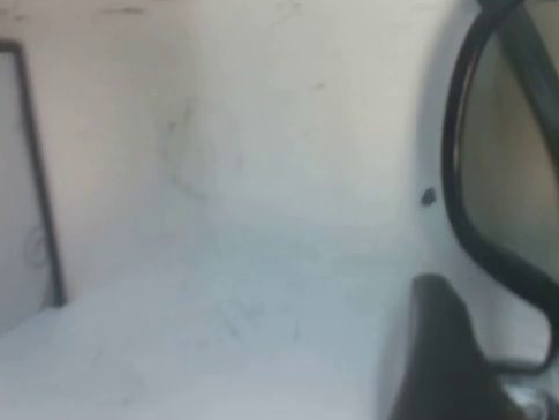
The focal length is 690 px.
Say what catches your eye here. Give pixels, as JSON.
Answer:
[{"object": "glasses", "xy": [536, 142]}]

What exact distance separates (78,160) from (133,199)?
16mm

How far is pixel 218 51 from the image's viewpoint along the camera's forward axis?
0.154 meters

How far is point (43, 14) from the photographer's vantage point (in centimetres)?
16.1

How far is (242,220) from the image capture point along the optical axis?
0.537 ft

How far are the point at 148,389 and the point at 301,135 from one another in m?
0.079

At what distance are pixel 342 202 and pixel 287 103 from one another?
0.026 meters

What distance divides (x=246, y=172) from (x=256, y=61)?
25 millimetres

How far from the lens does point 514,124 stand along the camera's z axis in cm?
14.3

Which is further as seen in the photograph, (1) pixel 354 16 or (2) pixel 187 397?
(2) pixel 187 397

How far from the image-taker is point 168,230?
0.169 metres

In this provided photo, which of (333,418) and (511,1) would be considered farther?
(333,418)

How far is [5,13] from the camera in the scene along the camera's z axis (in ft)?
0.539

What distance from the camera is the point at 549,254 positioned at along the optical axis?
14.7 cm

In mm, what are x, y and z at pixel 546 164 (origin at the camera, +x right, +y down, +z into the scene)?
(56, -9, 144)

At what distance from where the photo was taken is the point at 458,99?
0.475 ft

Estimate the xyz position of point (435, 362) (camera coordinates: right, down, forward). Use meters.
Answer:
(0.019, 0.018, 0.083)
